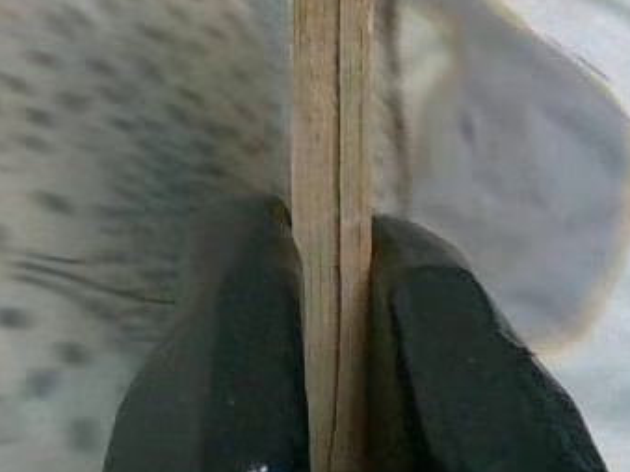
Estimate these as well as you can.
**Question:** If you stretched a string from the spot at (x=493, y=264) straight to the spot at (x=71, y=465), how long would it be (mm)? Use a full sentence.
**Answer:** The spot at (x=71, y=465) lies at a distance from the spot at (x=493, y=264) of about 198mm.

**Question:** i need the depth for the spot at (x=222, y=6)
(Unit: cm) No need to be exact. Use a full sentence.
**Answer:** The spot at (x=222, y=6) lies at roughly 32cm from the camera.

